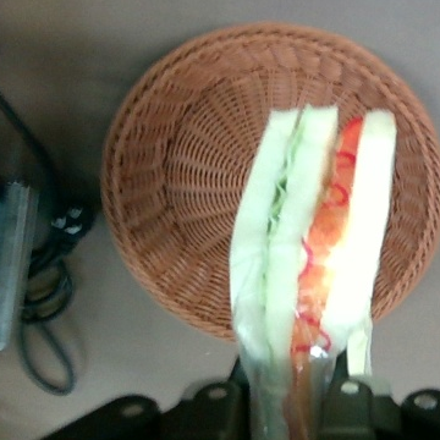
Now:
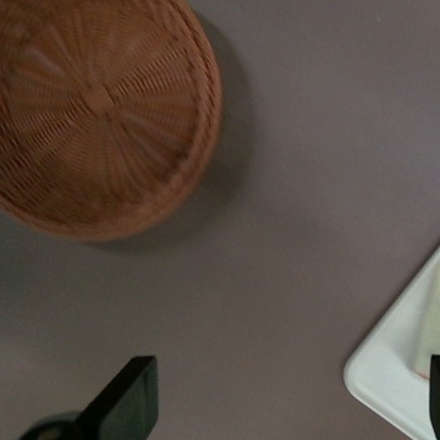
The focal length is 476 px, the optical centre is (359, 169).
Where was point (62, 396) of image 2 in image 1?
out of view
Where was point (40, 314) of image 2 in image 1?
hidden
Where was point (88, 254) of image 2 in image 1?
hidden
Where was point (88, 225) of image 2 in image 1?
hidden
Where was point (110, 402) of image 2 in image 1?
on the gripper
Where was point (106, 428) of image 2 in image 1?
on the gripper
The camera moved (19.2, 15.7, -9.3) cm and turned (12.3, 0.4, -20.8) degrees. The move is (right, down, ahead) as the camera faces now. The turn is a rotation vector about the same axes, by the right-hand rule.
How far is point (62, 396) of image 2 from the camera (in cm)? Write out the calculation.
In image 1: out of view, so can't triangulate
Depth by eye ≈ 56.4 cm
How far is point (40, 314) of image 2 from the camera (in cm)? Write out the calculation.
In image 1: hidden, so can't triangulate
Depth by eye ≈ 55.7 cm
